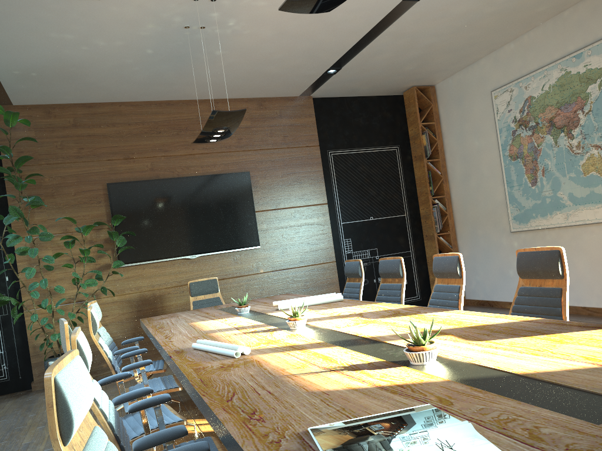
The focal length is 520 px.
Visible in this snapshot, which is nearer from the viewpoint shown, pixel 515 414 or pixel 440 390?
pixel 515 414

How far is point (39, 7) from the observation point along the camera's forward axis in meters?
4.49

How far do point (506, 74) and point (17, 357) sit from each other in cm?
759

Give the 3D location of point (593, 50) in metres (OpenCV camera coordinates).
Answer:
(3.35, -2.28, 5.96)

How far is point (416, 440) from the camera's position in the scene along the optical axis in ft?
4.24

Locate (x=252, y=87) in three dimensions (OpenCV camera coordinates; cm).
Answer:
(-70, -233, 748)

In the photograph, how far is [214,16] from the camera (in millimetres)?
5130

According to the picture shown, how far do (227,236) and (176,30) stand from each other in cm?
311

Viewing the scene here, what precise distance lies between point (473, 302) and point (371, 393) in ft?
23.5

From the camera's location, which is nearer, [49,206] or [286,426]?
[286,426]

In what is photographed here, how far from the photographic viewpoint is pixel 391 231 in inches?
347

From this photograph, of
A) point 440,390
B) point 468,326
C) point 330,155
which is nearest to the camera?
point 440,390

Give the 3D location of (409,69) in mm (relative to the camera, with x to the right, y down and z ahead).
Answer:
(1593, -2654, 7647)

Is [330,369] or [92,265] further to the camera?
[92,265]

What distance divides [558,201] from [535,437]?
6.16 m

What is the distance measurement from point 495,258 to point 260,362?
621cm

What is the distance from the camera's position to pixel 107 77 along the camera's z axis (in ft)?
20.7

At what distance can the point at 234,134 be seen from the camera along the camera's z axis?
25.7 ft

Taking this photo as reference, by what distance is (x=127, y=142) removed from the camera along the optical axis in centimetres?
728

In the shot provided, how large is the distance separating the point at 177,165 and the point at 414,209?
160 inches

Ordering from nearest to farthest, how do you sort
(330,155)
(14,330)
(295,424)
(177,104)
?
(295,424)
(14,330)
(177,104)
(330,155)

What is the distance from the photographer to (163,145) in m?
7.46

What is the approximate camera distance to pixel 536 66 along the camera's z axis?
6750mm
